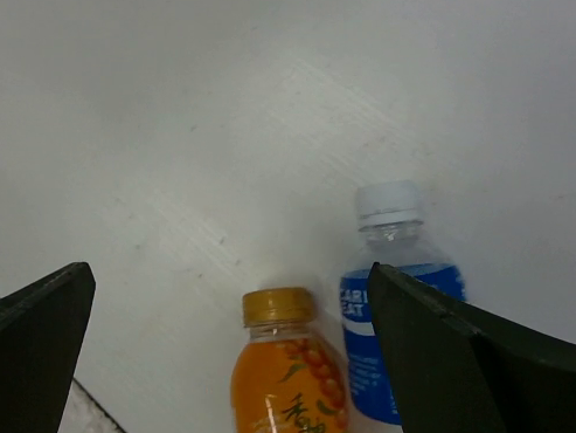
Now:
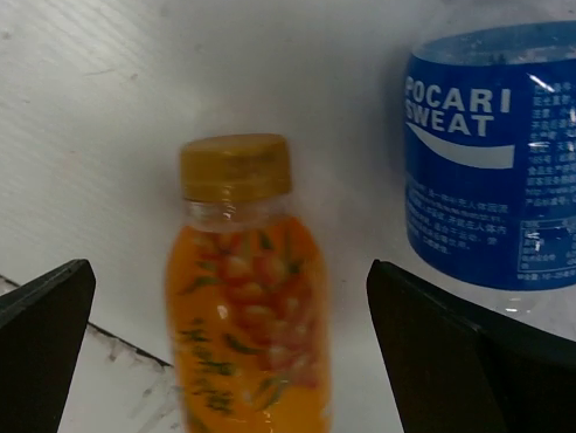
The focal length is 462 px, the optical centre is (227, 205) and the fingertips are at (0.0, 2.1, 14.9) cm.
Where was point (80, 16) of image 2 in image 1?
[177, 240]
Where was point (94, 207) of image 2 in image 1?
[163, 354]
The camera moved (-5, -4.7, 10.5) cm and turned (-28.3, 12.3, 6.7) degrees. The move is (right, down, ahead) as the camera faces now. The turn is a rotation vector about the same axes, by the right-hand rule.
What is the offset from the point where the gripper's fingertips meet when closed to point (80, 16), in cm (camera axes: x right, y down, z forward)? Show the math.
In image 1: (177, 240)
Lens distortion: small
With the camera's turn undone = (177, 240) rotated by (28.3, -12.3, -6.7) degrees = (52, 8)
Shift in x = 52 - 80 = -28 px
Pixels from centre = 52 - 227 = -175 px
Depth = (focal length * move right - pixels from centre * move ahead) / shift = (462 * (-5) - (-175) * 10.5) / (-28) = (-2310 - (-1837.5)) / (-28) = -472.5 / (-28) = 16.9 cm
Right of the camera = (x - centre x) * depth / focal length = (80 - 227) * 16.9 / 462 = -5.4 cm
Down from the camera = (y - centre y) * depth / focal length = (16 - 205) * 16.9 / 462 = -6.9 cm
From the fingertips = (right, down, depth) - fingertips = (-5.4, -6.9, 16.9) - (0.0, 2.1, 14.9) = (-5.4, -9.0, 2.0) cm
Would the fingertips close on that exact spot? no
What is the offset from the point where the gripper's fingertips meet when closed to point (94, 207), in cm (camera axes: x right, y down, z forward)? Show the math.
In image 1: (163, 354)
Lens distortion: small
With the camera's turn undone = (163, 354) rotated by (28.3, -12.3, -6.7) degrees = (65, 134)
Shift in y = 134 - 207 = -73 px
Pixels from centre = 134 - 205 = -71 px
Depth = (focal length * move down - pixels from centre * move ahead) / shift = (462 * (-4.7) - (-71) * 10.5) / (-73) = (-2171.4 - (-745.5)) / (-73) = -1425.9 / (-73) = 19.5 cm
Right of the camera = (x - centre x) * depth / focal length = (94 - 227) * 19.5 / 462 = -5.6 cm
Down from the camera = (y - centre y) * depth / focal length = (207 - 205) * 19.5 / 462 = 0.1 cm
From the fingertips = (right, down, depth) - fingertips = (-5.6, 0.1, 19.5) - (0.0, 2.1, 14.9) = (-5.6, -2.0, 4.6) cm
Would the fingertips close on that exact spot? no
